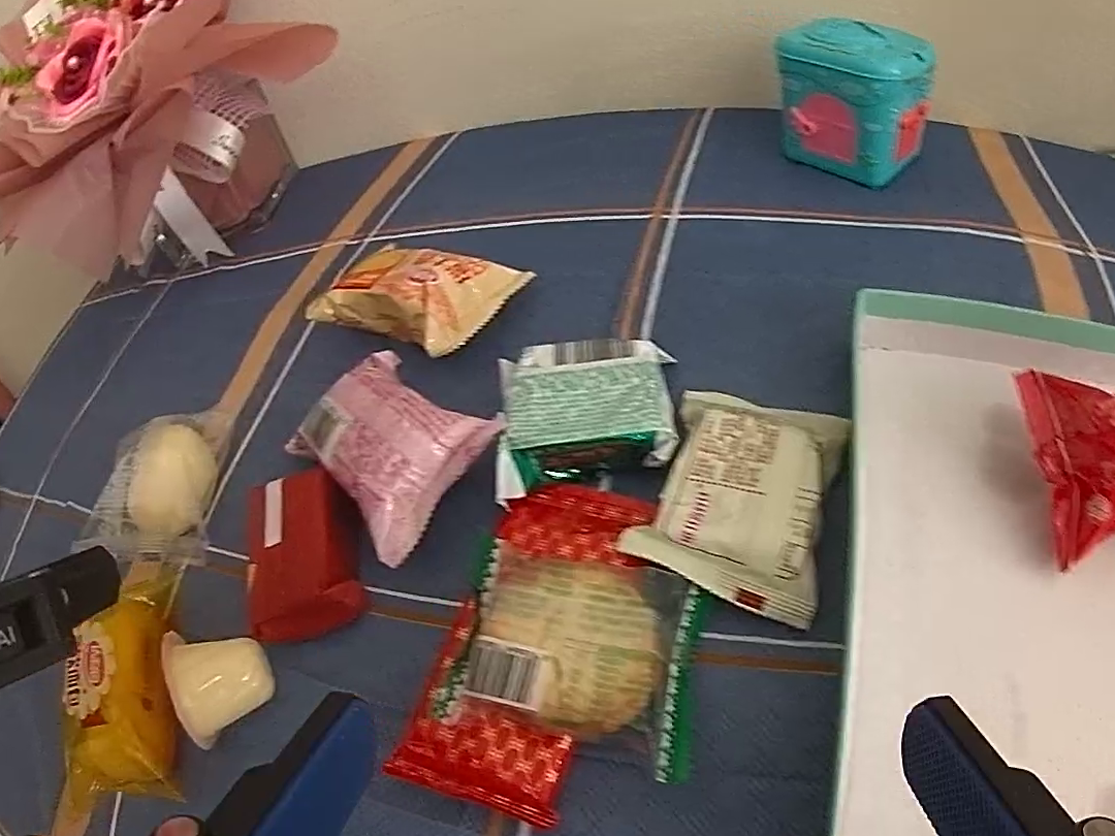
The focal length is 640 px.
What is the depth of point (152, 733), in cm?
18.5
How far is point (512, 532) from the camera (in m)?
0.224
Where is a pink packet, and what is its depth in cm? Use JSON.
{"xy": [384, 443], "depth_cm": 21.3}
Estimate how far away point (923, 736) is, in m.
0.096
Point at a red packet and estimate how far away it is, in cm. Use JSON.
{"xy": [1107, 452], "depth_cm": 16.5}
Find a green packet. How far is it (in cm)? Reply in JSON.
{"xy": [584, 406], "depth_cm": 22.9}
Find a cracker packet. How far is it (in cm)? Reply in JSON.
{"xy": [752, 471], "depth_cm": 21.0}
